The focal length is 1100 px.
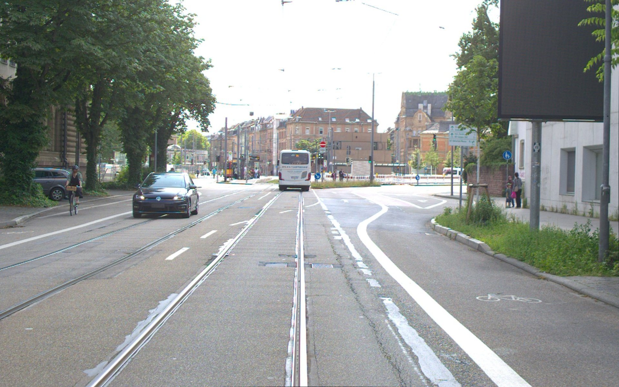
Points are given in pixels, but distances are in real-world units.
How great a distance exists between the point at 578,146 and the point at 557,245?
85.0 feet

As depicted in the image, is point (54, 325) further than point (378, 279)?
No

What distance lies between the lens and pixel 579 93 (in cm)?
2450

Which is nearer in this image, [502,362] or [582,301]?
[502,362]

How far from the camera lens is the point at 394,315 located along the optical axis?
39.7 ft

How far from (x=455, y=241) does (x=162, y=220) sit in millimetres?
9163

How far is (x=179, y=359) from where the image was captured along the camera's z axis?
9.08 m

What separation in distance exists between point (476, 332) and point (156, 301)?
393 cm

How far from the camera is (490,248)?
24.2 meters

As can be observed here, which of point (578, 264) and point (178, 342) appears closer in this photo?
point (178, 342)

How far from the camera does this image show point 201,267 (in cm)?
1759

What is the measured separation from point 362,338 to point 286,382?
7.83 ft

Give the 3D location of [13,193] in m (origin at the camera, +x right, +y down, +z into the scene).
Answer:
(-11.56, 0.16, 43.50)

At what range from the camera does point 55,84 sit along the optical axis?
43.5m

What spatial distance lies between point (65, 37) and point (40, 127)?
382cm

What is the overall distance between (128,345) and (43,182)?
3591 centimetres

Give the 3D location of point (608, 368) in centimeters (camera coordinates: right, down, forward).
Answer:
(249, 146, 912)

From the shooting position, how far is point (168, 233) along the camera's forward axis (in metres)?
25.6

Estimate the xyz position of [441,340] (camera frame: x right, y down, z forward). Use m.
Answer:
(1.26, 1.40, 10.34)

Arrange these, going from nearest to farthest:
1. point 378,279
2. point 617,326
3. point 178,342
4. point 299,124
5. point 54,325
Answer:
point 178,342
point 54,325
point 617,326
point 378,279
point 299,124

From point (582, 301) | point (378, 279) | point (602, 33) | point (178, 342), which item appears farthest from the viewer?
point (602, 33)

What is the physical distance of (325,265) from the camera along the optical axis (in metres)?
18.6

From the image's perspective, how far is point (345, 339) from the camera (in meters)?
10.3
